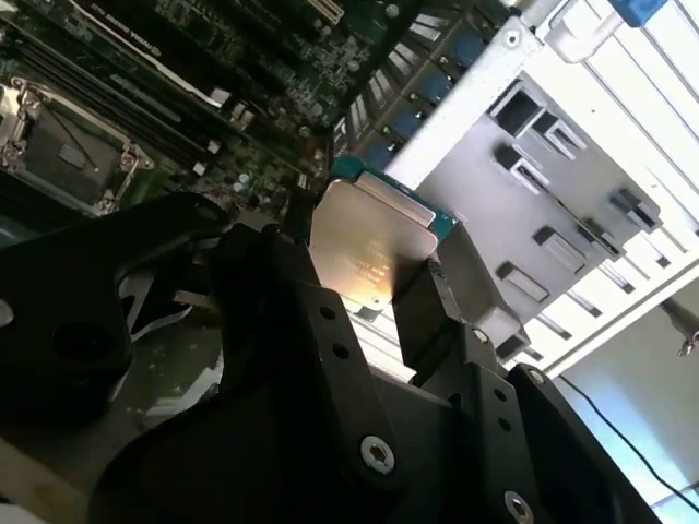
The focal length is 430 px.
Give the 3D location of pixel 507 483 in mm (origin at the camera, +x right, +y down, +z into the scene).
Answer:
(26, 36, 69)

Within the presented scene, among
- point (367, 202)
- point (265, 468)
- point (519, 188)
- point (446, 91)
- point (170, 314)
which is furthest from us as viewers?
point (519, 188)

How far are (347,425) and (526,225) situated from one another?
369mm

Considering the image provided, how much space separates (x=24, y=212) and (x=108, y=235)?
34.6cm

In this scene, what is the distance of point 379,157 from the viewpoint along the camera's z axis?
0.214 metres

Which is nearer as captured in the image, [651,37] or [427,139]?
[427,139]

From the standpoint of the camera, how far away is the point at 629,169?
375 millimetres

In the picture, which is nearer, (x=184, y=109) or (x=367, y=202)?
(x=367, y=202)

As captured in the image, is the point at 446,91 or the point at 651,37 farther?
the point at 651,37

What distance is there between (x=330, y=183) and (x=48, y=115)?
28.6cm

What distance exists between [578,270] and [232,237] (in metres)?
0.389

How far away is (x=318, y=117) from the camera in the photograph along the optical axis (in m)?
0.319

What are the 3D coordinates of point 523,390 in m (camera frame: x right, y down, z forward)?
(0.044, 0.033, 0.108)

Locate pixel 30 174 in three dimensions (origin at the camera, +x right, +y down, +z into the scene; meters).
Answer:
(-0.248, -0.068, 0.333)

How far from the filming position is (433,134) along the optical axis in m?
0.176

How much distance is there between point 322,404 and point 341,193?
0.271ft

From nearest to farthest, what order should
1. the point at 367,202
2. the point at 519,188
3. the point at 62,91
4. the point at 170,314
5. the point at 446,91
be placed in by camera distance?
the point at 170,314
the point at 367,202
the point at 446,91
the point at 62,91
the point at 519,188

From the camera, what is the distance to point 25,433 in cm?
5.6

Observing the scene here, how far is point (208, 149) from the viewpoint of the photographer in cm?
31.1

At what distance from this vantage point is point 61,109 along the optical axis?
12.13 inches

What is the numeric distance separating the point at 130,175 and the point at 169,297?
281mm

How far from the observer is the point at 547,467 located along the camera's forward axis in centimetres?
9.5

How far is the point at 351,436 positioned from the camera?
0.204 ft
